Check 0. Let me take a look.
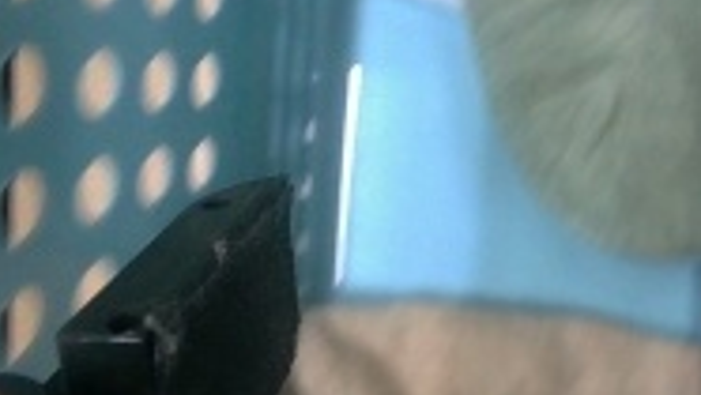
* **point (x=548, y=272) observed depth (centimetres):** 15.6
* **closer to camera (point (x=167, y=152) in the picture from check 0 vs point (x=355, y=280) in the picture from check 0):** point (x=167, y=152) in the picture from check 0
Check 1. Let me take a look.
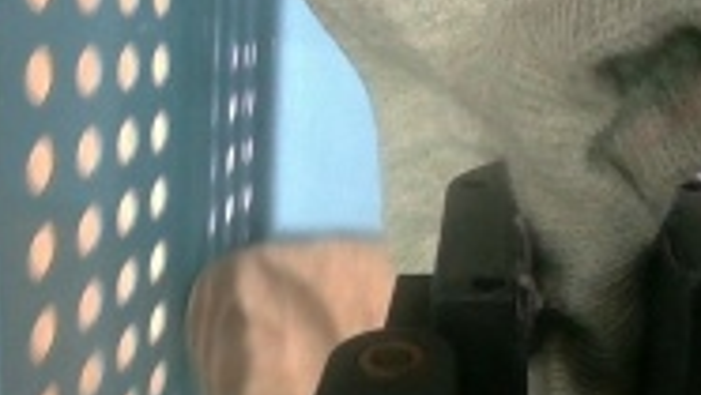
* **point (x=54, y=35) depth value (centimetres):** 14.8
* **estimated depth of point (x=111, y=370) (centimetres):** 18.0
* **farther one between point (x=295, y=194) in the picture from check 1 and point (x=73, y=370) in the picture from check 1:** point (x=295, y=194) in the picture from check 1
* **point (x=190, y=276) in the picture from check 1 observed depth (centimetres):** 21.2
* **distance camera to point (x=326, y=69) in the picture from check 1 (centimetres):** 20.1
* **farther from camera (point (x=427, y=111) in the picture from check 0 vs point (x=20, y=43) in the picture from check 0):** point (x=427, y=111) in the picture from check 0
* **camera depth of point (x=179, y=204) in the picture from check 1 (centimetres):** 20.2
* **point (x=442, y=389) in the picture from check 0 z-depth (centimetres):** 16.2
